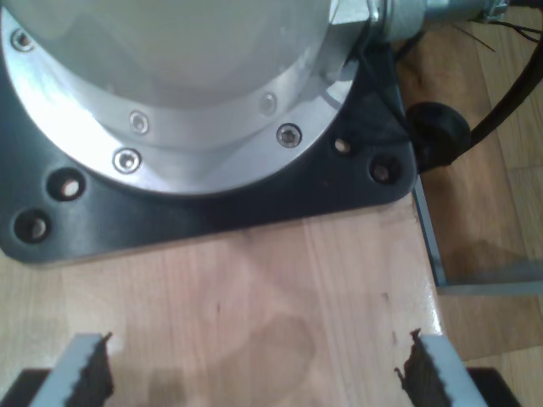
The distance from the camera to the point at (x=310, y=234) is 18.6 cm.
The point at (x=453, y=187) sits 100.9 cm from the camera.
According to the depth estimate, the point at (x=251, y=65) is 9.7 cm from the camera.
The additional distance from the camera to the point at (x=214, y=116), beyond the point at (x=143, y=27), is 3.7 cm.
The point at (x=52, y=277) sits 17.6 cm from the camera.
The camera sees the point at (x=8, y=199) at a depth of 17.4 cm.
